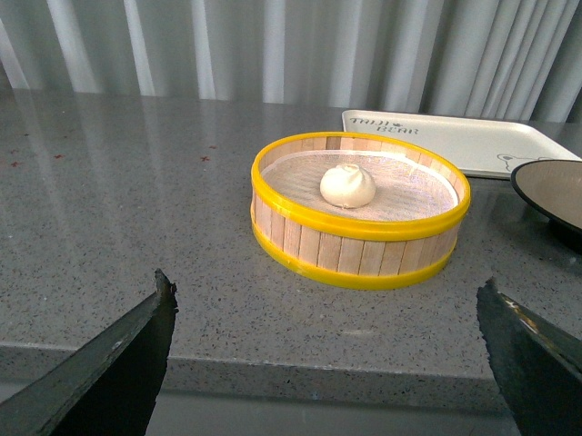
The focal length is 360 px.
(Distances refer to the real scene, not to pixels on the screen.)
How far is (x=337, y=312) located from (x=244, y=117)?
53.5 centimetres

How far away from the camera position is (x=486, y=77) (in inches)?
29.63

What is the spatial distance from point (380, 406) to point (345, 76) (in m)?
0.687

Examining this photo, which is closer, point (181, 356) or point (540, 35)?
point (181, 356)

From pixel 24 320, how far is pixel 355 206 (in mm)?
297

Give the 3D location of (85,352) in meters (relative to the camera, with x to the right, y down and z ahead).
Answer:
(-0.041, 0.026, 0.071)

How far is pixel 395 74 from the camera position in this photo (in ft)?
2.560

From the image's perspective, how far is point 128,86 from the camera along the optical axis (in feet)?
2.706

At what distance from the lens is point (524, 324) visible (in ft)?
0.268

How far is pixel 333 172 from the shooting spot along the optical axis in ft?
1.240

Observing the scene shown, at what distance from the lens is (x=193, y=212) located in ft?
1.337

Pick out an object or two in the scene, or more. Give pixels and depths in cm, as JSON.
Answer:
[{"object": "basket", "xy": [346, 250], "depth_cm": 29.4}]

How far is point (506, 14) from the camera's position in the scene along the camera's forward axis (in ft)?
2.250

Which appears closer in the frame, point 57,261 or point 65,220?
point 57,261

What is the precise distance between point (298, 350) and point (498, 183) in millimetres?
416

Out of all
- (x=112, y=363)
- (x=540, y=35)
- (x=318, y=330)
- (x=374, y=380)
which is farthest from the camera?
(x=540, y=35)

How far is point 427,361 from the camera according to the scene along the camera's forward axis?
255mm

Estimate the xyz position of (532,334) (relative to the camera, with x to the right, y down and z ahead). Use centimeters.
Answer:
(5.3, 2.4, 7.9)
